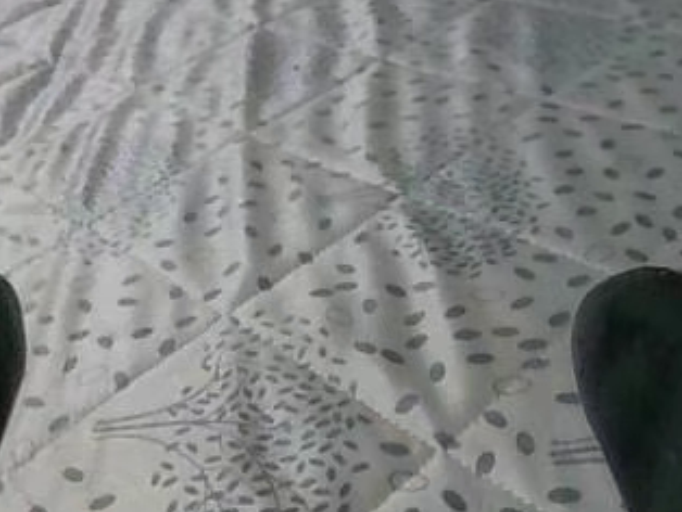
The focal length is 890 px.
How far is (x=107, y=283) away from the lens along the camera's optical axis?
0.360 meters

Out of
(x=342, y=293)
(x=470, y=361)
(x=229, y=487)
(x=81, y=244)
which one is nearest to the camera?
(x=229, y=487)

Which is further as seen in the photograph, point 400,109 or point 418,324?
point 400,109

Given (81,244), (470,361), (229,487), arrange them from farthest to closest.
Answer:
(81,244) > (470,361) > (229,487)

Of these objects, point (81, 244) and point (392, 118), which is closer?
point (81, 244)

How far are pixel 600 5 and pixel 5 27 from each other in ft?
1.337

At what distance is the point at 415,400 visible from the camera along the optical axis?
0.949 feet

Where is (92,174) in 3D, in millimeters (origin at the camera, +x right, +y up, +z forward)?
(-125, 41, 434)

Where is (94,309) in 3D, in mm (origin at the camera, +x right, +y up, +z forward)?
(-99, -21, 346)

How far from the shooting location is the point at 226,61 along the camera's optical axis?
1.696ft

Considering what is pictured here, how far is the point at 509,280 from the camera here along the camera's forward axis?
331 millimetres

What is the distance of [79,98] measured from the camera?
507 mm

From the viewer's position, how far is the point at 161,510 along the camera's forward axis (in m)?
0.266

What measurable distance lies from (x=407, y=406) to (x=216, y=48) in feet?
1.043

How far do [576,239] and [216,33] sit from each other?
0.981 ft

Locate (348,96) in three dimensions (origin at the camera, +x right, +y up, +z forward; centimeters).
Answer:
(0.3, 8.3, 46.1)

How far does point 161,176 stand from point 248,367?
146 millimetres

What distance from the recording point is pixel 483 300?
0.323 metres

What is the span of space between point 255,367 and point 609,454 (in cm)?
22.1

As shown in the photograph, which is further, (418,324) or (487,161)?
(487,161)

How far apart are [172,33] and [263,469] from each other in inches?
14.51

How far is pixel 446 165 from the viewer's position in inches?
15.59

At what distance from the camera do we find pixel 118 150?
1.477 feet
